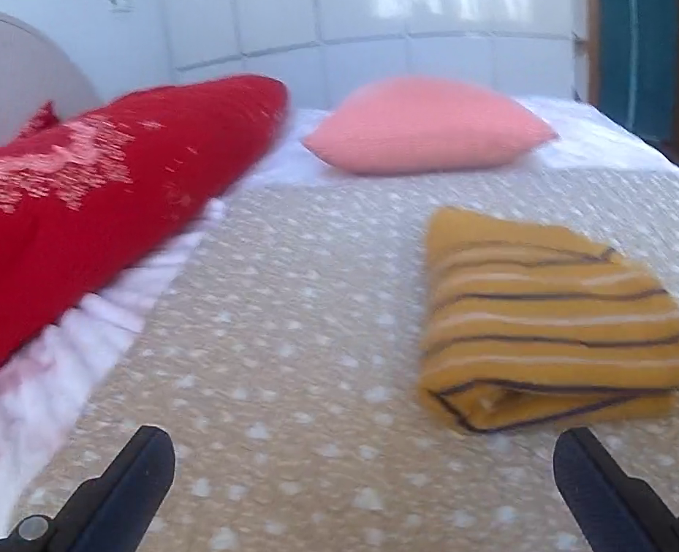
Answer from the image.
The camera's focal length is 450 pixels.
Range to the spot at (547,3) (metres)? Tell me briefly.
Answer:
The estimated depth of the spot at (547,3) from the camera is 1.757 metres.
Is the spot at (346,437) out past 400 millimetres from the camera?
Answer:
no
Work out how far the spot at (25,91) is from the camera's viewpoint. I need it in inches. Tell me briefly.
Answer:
The camera sees the spot at (25,91) at a depth of 46.6 inches.
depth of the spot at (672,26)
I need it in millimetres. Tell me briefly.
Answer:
Measured from the camera, the spot at (672,26) is 2216 millimetres away.
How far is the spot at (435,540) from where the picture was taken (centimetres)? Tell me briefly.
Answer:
The camera is separated from the spot at (435,540) by 22.0 centimetres.
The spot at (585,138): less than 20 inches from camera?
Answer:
no
